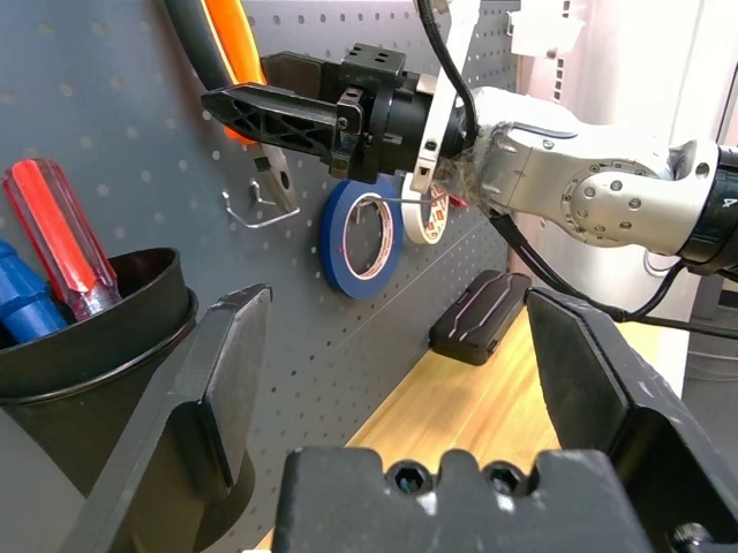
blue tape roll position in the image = (360, 236)
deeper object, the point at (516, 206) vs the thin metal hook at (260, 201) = The thin metal hook at (260, 201)
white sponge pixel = Not in the image
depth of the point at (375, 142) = 23.3 centimetres
